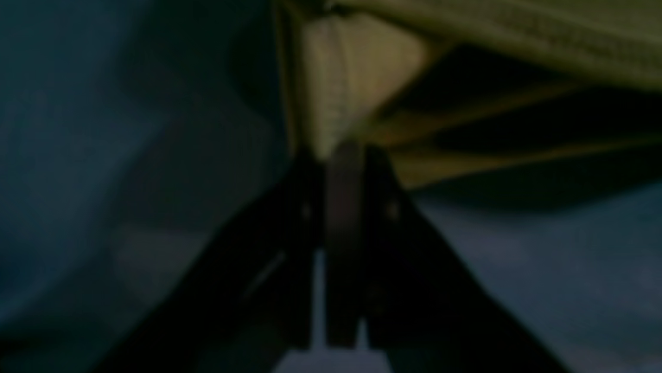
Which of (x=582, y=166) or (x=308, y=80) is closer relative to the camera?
(x=308, y=80)

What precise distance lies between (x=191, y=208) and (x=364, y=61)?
65mm

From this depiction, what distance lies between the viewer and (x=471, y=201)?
13.4 cm

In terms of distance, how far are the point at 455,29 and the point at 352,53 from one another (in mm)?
24

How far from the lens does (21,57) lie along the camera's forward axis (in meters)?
0.126

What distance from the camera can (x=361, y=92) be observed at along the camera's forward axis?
0.350ft

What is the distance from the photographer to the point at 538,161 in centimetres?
12.7

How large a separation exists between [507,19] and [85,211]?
12.1 centimetres

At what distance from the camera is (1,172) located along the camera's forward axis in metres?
0.132

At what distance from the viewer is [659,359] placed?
145mm

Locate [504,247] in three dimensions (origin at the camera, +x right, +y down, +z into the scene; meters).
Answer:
(0.051, 0.018, 0.137)

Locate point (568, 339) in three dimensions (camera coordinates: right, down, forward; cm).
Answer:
(7.5, 4.8, 14.3)

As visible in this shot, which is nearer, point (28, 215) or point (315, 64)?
point (315, 64)

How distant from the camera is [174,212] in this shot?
13.5cm

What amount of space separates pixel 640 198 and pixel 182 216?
0.434 ft

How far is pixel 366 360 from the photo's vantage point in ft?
0.479

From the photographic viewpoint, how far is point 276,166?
0.434ft

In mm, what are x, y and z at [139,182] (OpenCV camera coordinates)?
(-54, -1, 133)

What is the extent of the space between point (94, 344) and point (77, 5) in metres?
0.098
